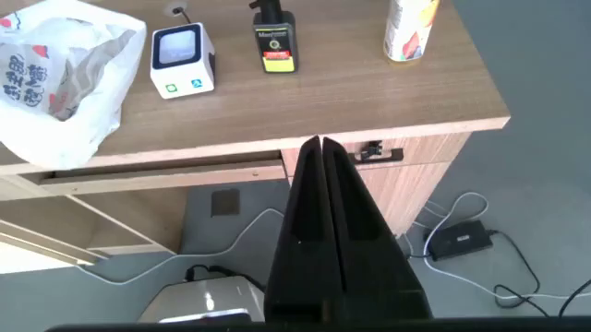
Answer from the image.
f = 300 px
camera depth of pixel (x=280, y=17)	18.3 inches
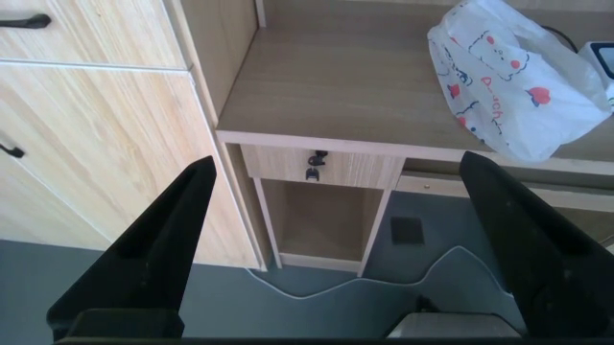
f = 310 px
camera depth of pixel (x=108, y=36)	13.6 inches
